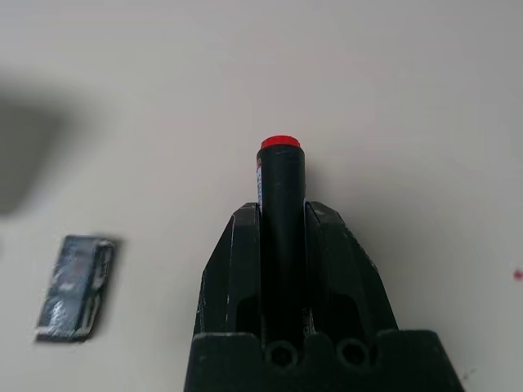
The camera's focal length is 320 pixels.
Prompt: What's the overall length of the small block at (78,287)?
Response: In the real world, the longest dimension of the small block at (78,287) is about 0.044 meters.

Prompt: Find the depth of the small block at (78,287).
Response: From where the picture was taken, the small block at (78,287) is about 0.131 meters away.

